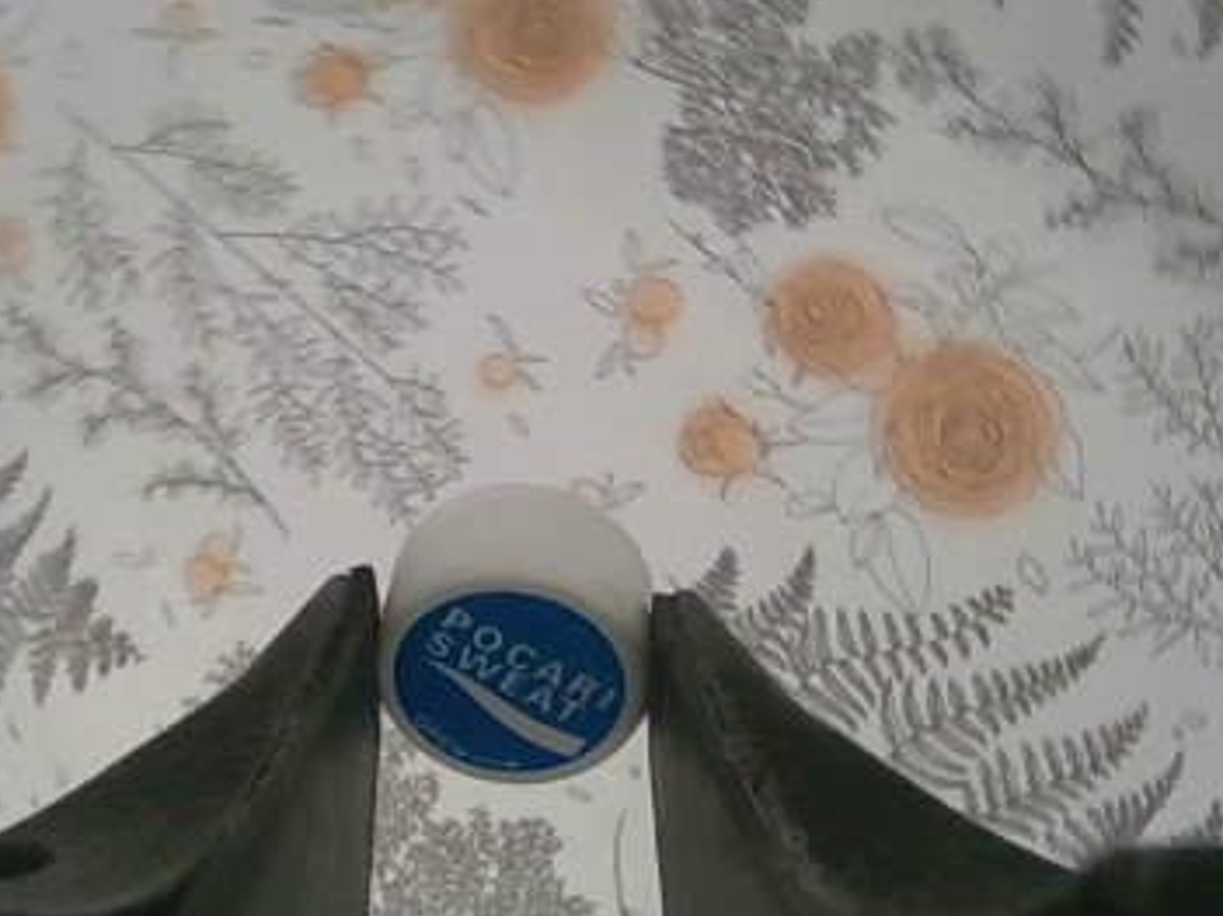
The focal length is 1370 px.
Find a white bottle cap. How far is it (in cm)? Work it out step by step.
Pixel: (517, 604)
Endpoints: (515, 489), (515, 781)
Size in pixels = 781 - 489 = 292 px
Real size ≈ 3.0 cm
Depth = focal length · real size / size in pixels = 1370 · 3.0 / 292 = 14.1 cm
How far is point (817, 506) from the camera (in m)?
0.33
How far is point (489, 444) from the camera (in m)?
0.34
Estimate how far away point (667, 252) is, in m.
0.34
